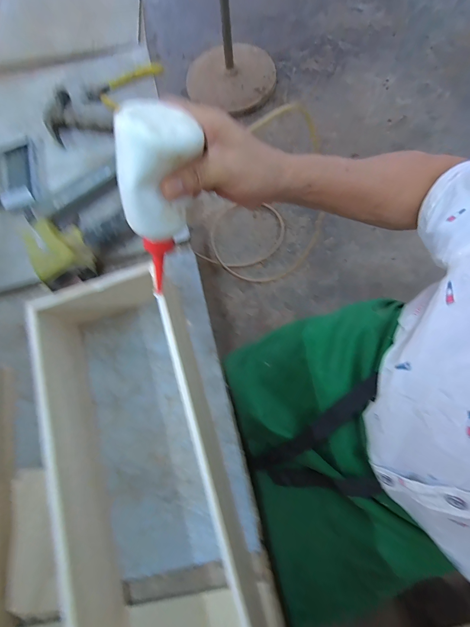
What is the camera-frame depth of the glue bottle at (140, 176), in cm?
26.2
